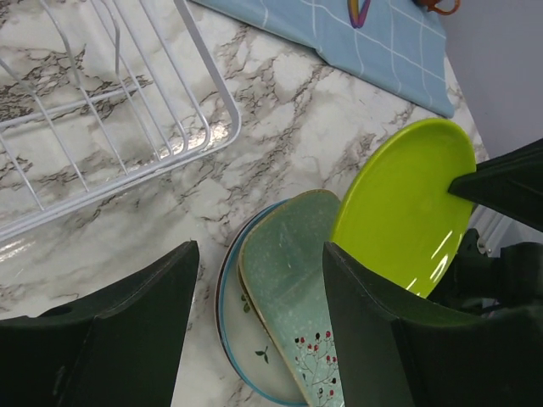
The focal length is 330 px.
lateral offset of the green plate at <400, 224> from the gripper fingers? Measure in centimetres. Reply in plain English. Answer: Taken left-right from the claw, the green plate at <400, 224> is located 9.7 centimetres right.
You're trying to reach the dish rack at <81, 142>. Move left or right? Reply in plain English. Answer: To grasp the dish rack at <81, 142>, the jaws have to slide left.
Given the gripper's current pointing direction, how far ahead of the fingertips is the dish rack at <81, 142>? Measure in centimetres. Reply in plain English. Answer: To be level with the dish rack at <81, 142>, the gripper must still advance 13.0 centimetres.
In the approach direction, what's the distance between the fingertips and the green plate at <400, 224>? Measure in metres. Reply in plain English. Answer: Only counting the approach direction, the green plate at <400, 224> is forward of the fingertip plane by 0.060 metres.
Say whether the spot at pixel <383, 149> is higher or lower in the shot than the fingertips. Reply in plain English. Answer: The spot at pixel <383, 149> is higher in the shot.
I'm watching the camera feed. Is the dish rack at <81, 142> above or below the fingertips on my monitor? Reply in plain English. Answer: In the image, the dish rack at <81, 142> is above the fingertips.
